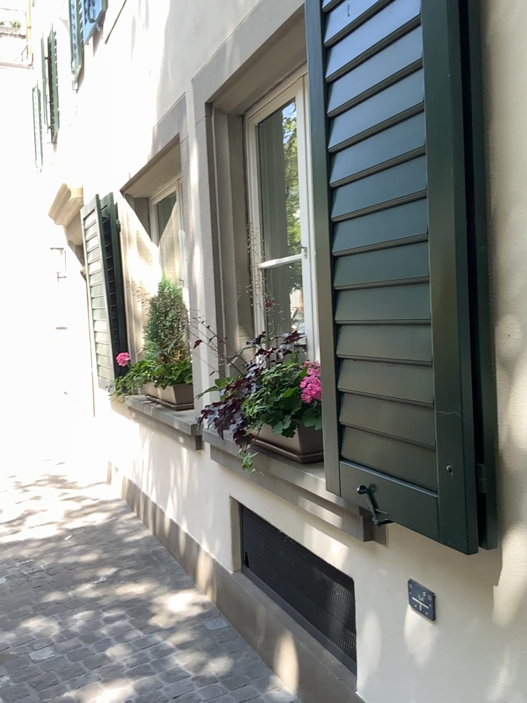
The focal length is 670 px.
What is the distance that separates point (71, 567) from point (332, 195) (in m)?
3.07

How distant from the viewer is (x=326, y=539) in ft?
7.41

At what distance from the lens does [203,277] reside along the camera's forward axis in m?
3.23

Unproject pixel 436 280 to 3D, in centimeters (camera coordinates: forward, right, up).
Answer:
(146, 37, 15)

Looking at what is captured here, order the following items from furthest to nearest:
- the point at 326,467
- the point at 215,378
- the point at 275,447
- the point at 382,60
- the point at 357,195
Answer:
the point at 215,378 → the point at 275,447 → the point at 326,467 → the point at 357,195 → the point at 382,60

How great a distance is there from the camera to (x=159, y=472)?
4327 mm

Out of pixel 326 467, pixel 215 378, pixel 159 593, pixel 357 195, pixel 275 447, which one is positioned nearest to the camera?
pixel 357 195

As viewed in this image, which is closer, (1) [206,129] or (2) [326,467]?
(2) [326,467]

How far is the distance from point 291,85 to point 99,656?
2526 mm

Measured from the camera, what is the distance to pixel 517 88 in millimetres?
1353

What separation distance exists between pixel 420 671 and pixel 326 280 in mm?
1074

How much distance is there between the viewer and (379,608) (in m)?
1.98

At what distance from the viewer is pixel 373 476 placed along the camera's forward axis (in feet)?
5.76

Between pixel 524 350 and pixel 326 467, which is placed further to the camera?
pixel 326 467

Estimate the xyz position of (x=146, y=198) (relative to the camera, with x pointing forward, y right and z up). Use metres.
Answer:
(4.73, -0.83, 1.08)

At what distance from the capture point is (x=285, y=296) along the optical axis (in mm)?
3057

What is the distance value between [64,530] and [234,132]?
3.10m

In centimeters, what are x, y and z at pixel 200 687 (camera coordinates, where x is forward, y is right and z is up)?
(263, -25, -130)

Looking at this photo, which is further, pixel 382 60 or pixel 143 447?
pixel 143 447

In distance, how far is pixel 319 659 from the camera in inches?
92.7

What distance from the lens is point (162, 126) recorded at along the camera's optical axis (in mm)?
3668

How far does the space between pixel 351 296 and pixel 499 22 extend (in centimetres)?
73

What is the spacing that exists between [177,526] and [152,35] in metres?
2.87
